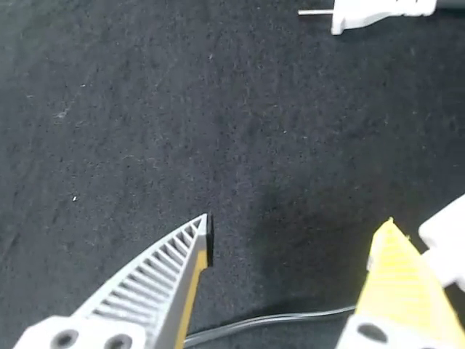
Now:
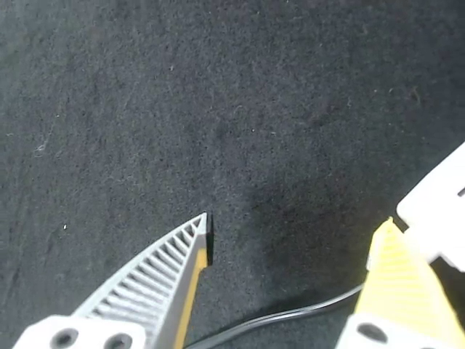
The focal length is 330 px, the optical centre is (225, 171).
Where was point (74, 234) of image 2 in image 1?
[83, 207]
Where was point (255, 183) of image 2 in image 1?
[279, 184]
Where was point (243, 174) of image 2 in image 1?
[268, 174]
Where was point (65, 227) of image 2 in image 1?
[74, 198]
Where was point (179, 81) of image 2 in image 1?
[216, 71]
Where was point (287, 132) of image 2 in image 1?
[319, 139]
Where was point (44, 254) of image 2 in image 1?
[48, 223]
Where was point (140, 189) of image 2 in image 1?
[159, 172]
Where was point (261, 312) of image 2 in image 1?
[266, 311]
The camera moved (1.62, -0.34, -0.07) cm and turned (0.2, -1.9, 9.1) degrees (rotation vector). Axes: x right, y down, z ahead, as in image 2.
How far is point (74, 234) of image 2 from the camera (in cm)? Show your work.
Match in image 1: (83, 207)
Lens distortion: small
Without the rotation = (83, 207) rotated by (-0.2, 1.9, -9.1) degrees = (103, 229)
Disparity in x = 103 - 74 = 29 px
Pixels from centre = 103 - 225 = -122 px
Depth = (focal length * move right - pixels from centre * move ahead) / disparity = (330 * 1.62 - (-122) * (-0.07)) / 29 = (534.6 - 8.54) / 29 = 526.06 / 29 = 18.1 cm
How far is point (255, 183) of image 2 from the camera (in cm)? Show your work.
Match in image 1: (279, 184)
Lens distortion: small
Without the rotation = (279, 184) rotated by (-0.2, 1.9, -9.1) degrees = (292, 176)
Disparity in x = 292 - 255 = 37 px
Pixels from centre = 292 - 225 = 67 px
Depth = (focal length * move right - pixels from centre * move ahead) / disparity = (330 * 1.62 - 67 * (-0.07)) / 37 = (534.6 - (-4.69)) / 37 = 539.29 / 37 = 14.6 cm
